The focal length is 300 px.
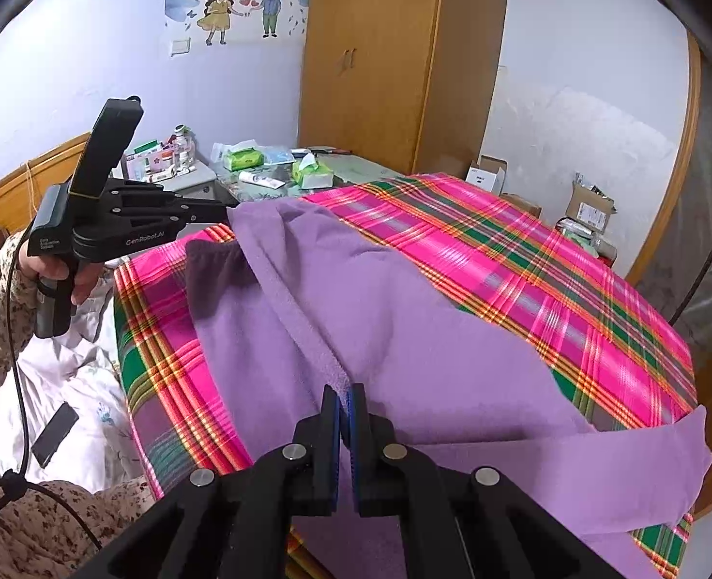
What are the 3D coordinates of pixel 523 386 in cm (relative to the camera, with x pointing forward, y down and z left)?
(19.3, 7.1, -13.0)

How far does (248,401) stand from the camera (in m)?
0.190

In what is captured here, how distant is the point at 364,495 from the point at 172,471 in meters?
0.166

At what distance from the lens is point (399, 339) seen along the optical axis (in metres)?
0.226

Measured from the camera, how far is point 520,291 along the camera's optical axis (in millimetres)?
348

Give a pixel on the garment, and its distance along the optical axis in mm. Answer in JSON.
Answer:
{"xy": [396, 338], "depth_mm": 226}

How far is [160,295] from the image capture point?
27.2 cm

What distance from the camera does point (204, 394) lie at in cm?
19.5

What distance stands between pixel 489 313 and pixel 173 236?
0.317 metres

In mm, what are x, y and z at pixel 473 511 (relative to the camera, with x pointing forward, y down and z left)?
(56, 55, -31)

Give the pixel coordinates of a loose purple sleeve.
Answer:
(638, 478)

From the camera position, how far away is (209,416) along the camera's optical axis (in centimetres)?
18.3

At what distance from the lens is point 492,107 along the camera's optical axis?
120.1 cm

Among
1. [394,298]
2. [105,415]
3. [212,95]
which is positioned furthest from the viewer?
[212,95]

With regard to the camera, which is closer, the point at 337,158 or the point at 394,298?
the point at 394,298

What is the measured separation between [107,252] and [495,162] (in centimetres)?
157.8

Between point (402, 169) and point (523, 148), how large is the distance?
0.680 metres

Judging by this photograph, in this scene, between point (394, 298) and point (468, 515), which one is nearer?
point (468, 515)

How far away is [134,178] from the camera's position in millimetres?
874
